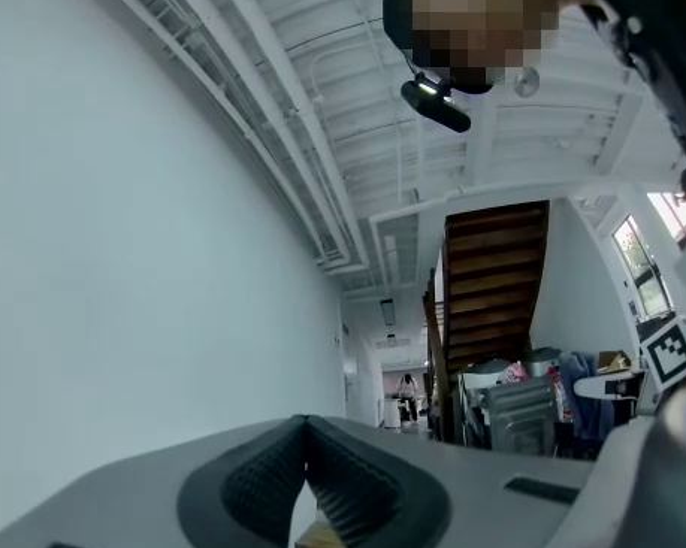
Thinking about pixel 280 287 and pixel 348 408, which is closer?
pixel 280 287

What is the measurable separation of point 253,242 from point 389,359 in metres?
4.664

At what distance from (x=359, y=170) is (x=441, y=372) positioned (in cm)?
289.8

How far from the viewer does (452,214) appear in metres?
2.139

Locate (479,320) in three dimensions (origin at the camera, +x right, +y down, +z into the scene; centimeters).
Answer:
(182.5, 56.7, 282.5)

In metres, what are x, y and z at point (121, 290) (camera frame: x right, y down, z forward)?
(-0.596, 0.026, 0.438)

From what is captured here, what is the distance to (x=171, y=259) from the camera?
25.20 inches

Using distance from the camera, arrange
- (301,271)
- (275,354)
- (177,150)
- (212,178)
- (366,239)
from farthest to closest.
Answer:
1. (366,239)
2. (301,271)
3. (275,354)
4. (212,178)
5. (177,150)

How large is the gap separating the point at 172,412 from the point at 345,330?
2.723 metres

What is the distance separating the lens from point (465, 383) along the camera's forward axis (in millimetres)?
2107

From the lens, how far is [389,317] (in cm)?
420.1

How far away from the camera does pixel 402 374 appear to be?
17.887 feet

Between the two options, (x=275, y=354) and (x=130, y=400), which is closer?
(x=130, y=400)

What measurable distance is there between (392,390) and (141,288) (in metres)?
6.105

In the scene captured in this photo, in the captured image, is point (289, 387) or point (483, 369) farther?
point (483, 369)

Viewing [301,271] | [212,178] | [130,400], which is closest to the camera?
[130,400]

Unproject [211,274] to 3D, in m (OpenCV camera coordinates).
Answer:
(-0.537, -0.011, 0.831)

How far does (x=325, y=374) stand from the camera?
74.92 inches

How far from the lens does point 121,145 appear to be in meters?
0.489

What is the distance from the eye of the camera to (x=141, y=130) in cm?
57.1

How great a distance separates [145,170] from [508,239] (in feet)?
10.030

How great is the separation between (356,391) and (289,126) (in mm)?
3215

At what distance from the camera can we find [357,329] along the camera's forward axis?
4002mm
